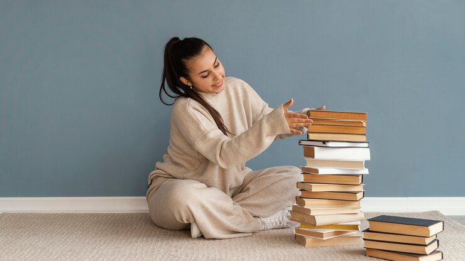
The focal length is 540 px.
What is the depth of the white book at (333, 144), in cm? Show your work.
Edges: (298, 142), (368, 145)
True size ~ 23.7 cm
Size in pixels = sqrt((368 - 298)**2 + (145 - 142)**2) = 70 px
Depth = focal length * true size / size in pixels = 540 * 23.7 / 70 = 182.8 cm
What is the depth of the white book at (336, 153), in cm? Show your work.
Edges: (303, 152), (370, 154)
True size ~ 22.6 cm
Size in pixels = sqrt((370 - 303)**2 + (154 - 152)**2) = 67 px
Depth = focal length * true size / size in pixels = 540 * 22.6 / 67 = 182.1 cm
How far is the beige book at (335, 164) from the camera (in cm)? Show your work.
Edges: (305, 162), (365, 165)
True size ~ 20.2 cm
Size in pixels = sqrt((365 - 305)**2 + (165 - 162)**2) = 60 px
Depth = focal length * true size / size in pixels = 540 * 20.2 / 60 = 181.8 cm
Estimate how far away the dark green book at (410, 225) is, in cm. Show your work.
Edges: (368, 222), (443, 229)
True size ~ 23.0 cm
Size in pixels = sqrt((443 - 368)**2 + (229 - 222)**2) = 75 px
Depth = focal length * true size / size in pixels = 540 * 23.0 / 75 = 165.6 cm
